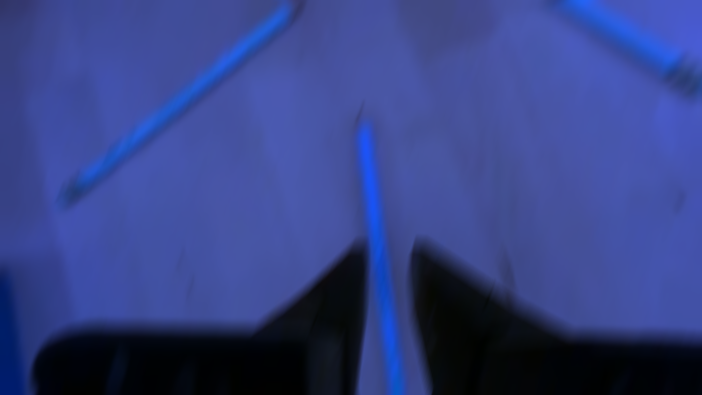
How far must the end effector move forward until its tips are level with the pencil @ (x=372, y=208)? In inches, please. 3.0 inches
